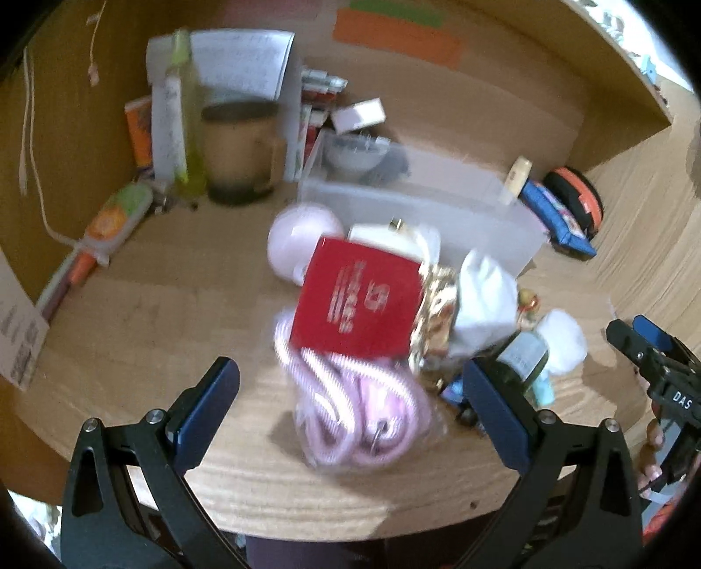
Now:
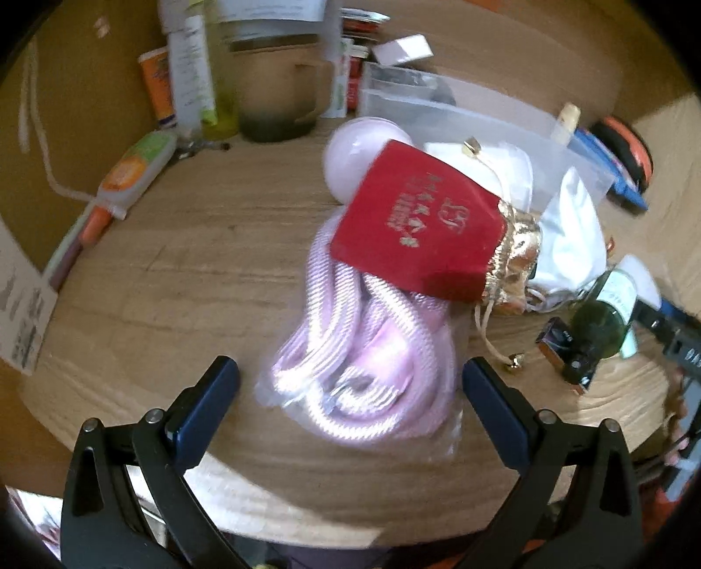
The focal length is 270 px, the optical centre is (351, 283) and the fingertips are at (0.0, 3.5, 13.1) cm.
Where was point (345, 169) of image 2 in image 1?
[285, 250]
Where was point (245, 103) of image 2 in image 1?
[211, 171]
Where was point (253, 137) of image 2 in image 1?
[218, 200]
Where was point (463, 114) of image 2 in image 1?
[391, 200]
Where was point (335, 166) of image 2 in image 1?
[276, 248]
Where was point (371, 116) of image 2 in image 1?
[309, 202]
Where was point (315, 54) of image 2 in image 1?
[273, 130]
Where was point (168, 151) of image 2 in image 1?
[144, 205]
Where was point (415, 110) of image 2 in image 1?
[346, 196]
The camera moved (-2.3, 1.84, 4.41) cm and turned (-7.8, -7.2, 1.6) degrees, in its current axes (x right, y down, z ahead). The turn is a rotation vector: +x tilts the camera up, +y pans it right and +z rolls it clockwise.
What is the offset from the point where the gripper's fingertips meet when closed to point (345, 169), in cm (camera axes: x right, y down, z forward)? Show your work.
Same point in image 1: (285, 250)
Lens distortion: too large to triangulate
Depth by eye ~ 14.7 cm
Right of the camera ~ -0.3 cm
Down from the camera ~ -6.6 cm
From the fingertips = (right, down, depth) - fingertips = (-0.3, -6.6, 14.7) - (0.0, 3.5, 13.1) = (-0.3, -10.1, 1.6) cm
Between the fingers? no
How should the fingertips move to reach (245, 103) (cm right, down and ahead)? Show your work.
Same point in image 1: (211, 171)
Lens distortion: too large to triangulate
Depth by eye ~ 20.1 cm
Right of the camera ~ -10.1 cm
Down from the camera ~ -17.2 cm
From the fingertips = (right, down, depth) - fingertips = (-10.1, -17.2, 20.1) - (0.0, 3.5, 13.1) = (-10.1, -20.7, 7.0) cm
Between the fingers? no
